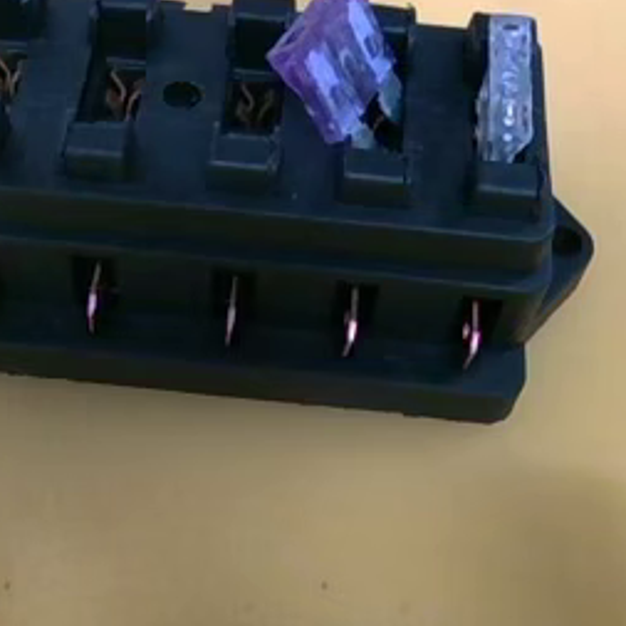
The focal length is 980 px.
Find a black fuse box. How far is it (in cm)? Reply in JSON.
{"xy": [45, 179], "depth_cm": 10.9}
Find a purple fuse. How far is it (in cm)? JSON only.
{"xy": [332, 60], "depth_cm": 10.8}
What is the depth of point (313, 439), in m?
0.124
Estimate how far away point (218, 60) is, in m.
0.118
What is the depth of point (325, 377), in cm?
11.8
